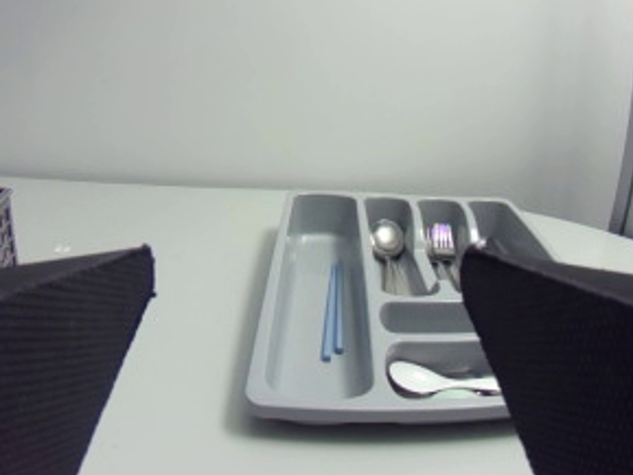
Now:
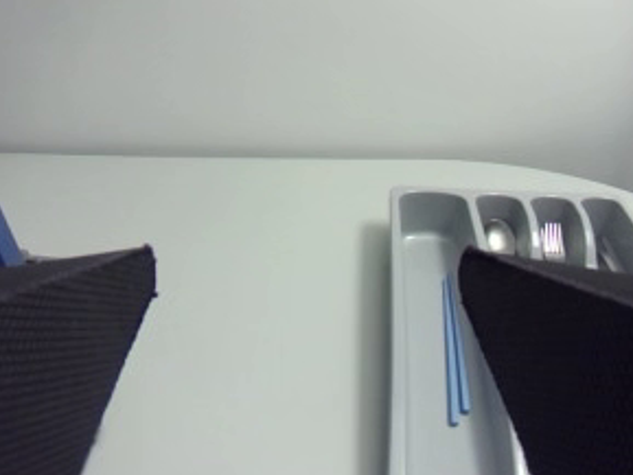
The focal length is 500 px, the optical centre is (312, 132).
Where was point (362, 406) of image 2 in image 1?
[241, 342]
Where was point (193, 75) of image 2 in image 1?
[128, 106]
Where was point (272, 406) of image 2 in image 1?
[160, 338]
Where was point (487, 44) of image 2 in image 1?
[387, 81]
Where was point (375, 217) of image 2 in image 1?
[273, 223]
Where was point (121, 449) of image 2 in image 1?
hidden
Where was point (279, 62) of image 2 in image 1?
[202, 95]
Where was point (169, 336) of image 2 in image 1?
hidden
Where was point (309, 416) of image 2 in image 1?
[191, 347]
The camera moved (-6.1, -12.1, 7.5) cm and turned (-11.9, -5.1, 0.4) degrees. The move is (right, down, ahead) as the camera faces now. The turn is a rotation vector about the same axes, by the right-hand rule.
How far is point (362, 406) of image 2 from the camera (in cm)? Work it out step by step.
In image 1: (241, 342)
Lens distortion: too large to triangulate
Depth by eye ≈ 34.5 cm
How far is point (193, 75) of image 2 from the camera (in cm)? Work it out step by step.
In image 1: (128, 106)
Lens distortion: too large to triangulate
Depth by eye ≈ 69.7 cm
